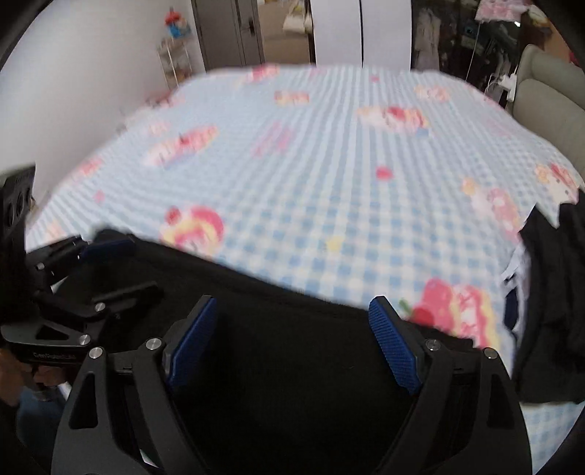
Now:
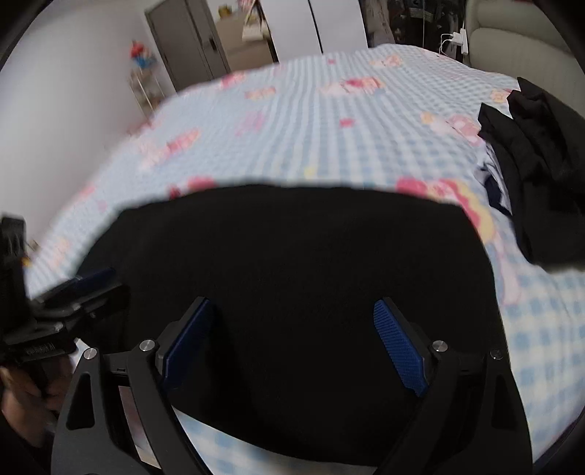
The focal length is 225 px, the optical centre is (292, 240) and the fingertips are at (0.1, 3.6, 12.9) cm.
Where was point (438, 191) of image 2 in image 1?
[461, 303]
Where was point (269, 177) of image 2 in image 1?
[287, 233]
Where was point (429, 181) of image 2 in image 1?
[456, 286]
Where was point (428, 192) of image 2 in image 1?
[451, 304]
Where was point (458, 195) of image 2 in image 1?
[478, 311]
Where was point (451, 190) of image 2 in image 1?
[473, 303]
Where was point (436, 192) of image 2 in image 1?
[459, 303]
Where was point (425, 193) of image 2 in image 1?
[448, 305]
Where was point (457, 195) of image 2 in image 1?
[478, 312]
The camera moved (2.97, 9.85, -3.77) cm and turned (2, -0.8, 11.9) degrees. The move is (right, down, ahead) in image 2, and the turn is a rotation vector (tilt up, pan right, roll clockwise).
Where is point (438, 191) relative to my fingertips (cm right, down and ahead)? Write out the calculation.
In image 1: (461, 303)
Lens distortion: too large to triangulate
Depth by eye ≈ 23.3 cm
Right of the camera ≈ 18.2 cm
Down from the camera ≈ -6.1 cm
From the fingertips = (right, down, depth) - fingertips = (18.2, -6.1, 23.3) - (0.1, 3.6, 12.9) = (18.1, -9.7, 10.4) cm
Between the fingers? no
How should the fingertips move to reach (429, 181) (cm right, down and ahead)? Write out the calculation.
In image 1: (456, 286)
Lens distortion: too large to triangulate
Depth by eye ≈ 24.9 cm
Right of the camera ≈ 18.1 cm
Down from the camera ≈ -7.8 cm
From the fingertips = (right, down, depth) - fingertips = (18.1, -7.8, 24.9) - (0.1, 3.6, 12.9) = (18.0, -11.4, 12.0) cm
Between the fingers? no
